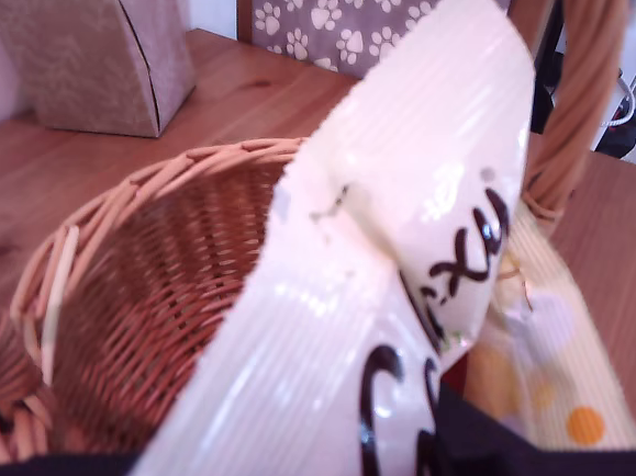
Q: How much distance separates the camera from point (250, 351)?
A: 2.6 in
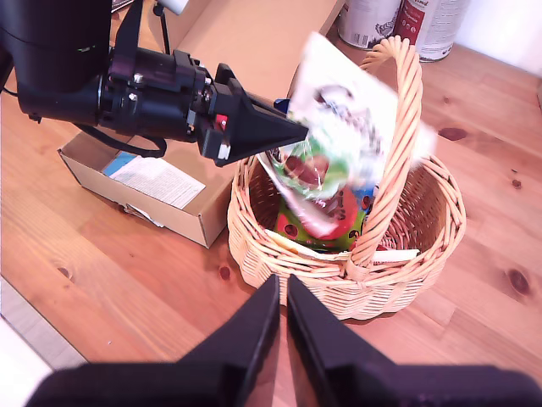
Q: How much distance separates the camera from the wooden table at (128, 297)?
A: 16.4 in
